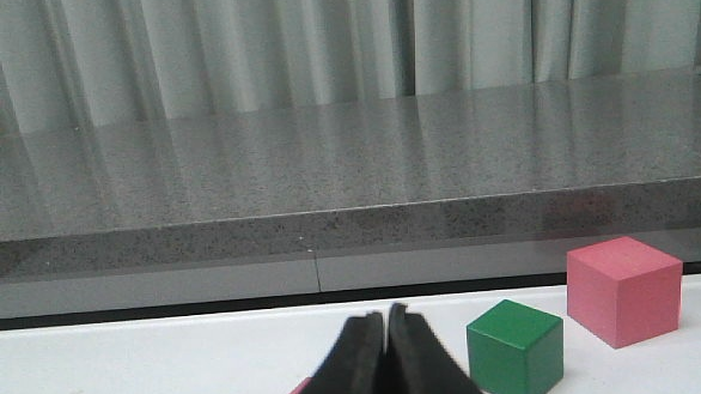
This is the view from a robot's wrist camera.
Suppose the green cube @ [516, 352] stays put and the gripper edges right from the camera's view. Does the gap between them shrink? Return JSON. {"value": "yes"}
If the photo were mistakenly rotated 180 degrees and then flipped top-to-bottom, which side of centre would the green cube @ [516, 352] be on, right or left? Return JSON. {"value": "left"}
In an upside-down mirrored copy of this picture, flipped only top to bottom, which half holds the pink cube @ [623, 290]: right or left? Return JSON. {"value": "right"}
